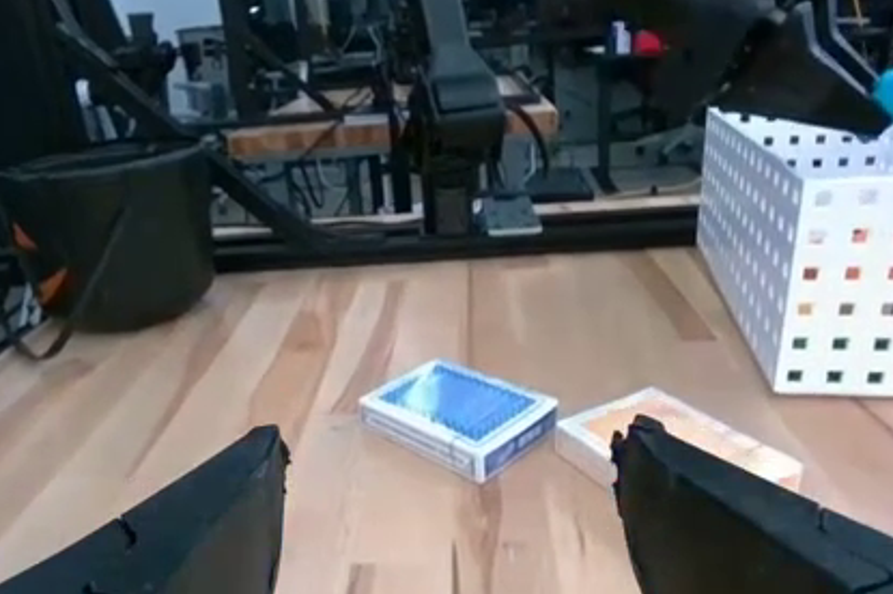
What lateral offset separates the peach card @ (696, 422) from the gripper's fingertips? [inches] Round it. Answer in a sentence.
Answer:
My estimate is 5 inches to the right.
Give the along-axis distance from the fingertip plane to the peach card @ (696, 422). [inches] Round it. Tell me briefly.
Answer:
8 inches more.
Tell me how much farther the gripper must advance to line up with the blue card @ (459, 416). [inches] Round it. Tell me briefly.
Answer:
Close to 10 inches.
